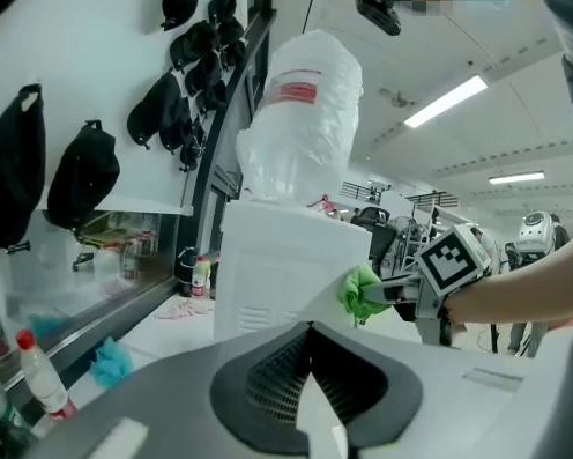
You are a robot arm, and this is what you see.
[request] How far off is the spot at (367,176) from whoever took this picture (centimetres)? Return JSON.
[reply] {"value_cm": 453.4}
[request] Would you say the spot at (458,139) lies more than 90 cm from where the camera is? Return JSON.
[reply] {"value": true}
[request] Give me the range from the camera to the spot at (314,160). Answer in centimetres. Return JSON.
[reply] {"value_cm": 31.4}
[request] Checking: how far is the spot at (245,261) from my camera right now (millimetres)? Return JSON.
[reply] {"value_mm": 283}
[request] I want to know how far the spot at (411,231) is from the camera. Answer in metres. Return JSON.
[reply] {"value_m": 3.357}
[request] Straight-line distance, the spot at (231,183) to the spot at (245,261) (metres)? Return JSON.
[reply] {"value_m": 1.484}
